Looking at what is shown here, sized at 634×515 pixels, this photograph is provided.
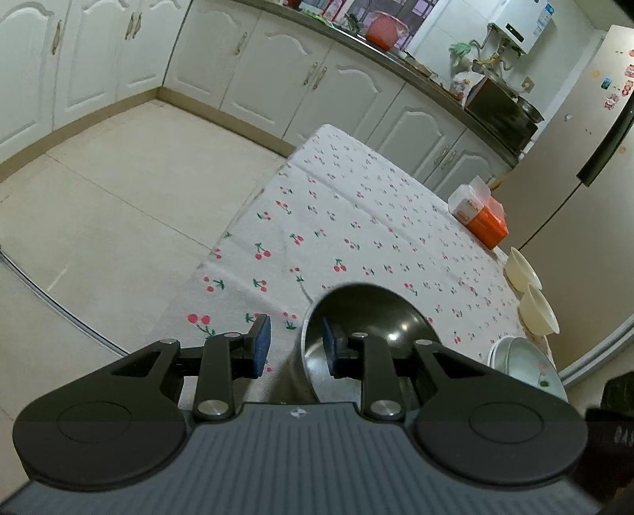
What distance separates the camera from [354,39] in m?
1.04

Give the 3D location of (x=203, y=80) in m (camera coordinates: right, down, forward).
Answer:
(-0.532, -0.901, 1.222)

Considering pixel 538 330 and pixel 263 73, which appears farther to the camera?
pixel 263 73

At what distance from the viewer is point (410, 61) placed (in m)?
1.32

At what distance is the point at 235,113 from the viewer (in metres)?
1.37

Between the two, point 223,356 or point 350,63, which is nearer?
point 223,356

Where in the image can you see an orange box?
(481, 216)

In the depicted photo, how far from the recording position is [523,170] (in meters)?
0.95

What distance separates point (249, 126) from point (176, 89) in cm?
47.3

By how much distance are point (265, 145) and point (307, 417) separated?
59.74 inches

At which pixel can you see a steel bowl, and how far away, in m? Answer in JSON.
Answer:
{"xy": [369, 317], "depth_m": 0.191}

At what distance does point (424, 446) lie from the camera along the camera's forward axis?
0.150 feet

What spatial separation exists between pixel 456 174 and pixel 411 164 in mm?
237

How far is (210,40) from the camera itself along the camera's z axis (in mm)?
1057

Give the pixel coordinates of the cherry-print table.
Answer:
(356, 206)

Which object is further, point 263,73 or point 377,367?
point 263,73

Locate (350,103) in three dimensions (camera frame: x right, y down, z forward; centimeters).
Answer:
(20.3, -72.3, 122.7)

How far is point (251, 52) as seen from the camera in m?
1.18

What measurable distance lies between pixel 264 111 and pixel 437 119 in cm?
85.3

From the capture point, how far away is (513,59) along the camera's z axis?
108.3 cm
